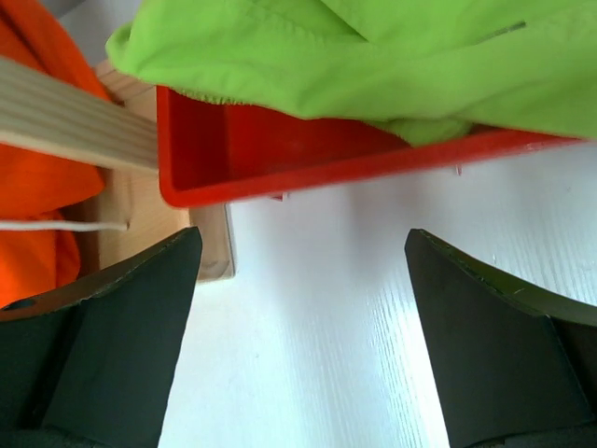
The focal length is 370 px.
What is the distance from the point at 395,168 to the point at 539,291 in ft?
0.44

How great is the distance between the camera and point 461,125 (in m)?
0.22

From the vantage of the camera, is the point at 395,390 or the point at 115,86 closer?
the point at 395,390

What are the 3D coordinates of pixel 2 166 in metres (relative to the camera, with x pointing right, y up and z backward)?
(-0.219, 0.044, -0.263)

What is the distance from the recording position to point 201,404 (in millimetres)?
343

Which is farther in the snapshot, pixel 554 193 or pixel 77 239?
pixel 77 239

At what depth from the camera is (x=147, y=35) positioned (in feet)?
0.66

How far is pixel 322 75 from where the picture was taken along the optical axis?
21.6 centimetres

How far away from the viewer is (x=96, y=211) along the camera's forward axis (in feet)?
1.25

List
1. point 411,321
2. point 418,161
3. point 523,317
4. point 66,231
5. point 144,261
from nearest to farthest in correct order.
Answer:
point 523,317 < point 144,261 < point 418,161 < point 411,321 < point 66,231

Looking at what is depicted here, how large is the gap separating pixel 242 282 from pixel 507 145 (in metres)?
0.24

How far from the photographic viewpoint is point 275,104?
215 millimetres

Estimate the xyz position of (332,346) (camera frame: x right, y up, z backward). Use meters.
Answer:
(0.024, -0.097, -0.295)

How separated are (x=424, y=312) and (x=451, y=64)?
127mm

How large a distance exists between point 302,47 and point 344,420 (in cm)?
27.1

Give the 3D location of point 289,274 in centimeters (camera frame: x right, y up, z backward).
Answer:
(-1.1, -4.2, -31.6)

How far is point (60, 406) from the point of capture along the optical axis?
0.07 metres

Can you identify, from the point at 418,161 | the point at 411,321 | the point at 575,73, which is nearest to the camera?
the point at 575,73

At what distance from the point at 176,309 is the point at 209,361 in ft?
0.81

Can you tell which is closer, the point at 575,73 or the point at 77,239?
the point at 575,73

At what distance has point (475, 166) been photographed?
10.32 inches

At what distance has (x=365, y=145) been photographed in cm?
29.3

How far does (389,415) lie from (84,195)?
0.32 metres
